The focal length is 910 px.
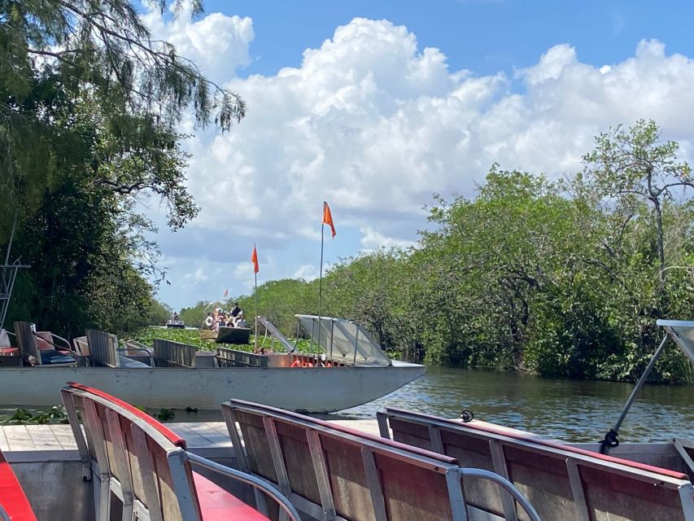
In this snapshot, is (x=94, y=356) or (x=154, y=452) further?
(x=94, y=356)

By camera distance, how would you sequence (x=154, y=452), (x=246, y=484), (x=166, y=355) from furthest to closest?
(x=166, y=355), (x=246, y=484), (x=154, y=452)

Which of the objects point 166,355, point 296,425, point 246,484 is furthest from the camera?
point 166,355

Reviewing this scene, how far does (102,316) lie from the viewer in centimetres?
3341

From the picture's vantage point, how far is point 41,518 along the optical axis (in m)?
6.87

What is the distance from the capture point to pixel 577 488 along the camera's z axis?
4.51 m

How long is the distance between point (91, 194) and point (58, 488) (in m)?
23.1

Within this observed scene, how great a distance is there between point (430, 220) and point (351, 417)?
24.1 metres

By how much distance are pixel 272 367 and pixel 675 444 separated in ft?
34.6

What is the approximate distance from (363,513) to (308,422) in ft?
2.07

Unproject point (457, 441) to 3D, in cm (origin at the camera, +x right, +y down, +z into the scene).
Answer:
(71, 116, 587)

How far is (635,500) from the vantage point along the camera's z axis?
413 cm

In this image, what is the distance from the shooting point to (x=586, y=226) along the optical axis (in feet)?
113

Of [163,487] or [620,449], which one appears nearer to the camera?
[163,487]

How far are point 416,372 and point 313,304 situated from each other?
191 ft

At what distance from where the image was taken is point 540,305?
3597cm

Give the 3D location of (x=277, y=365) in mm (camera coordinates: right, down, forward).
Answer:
(-1448, 2188, 19141)

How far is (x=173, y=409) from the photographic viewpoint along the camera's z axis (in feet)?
53.5

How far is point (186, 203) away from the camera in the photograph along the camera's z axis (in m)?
32.8

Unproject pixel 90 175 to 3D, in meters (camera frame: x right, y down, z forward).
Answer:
(-8.04, -2.67, 28.70)

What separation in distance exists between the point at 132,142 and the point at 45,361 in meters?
4.42

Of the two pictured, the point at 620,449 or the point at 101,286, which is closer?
the point at 620,449

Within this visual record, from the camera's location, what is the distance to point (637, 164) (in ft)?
103
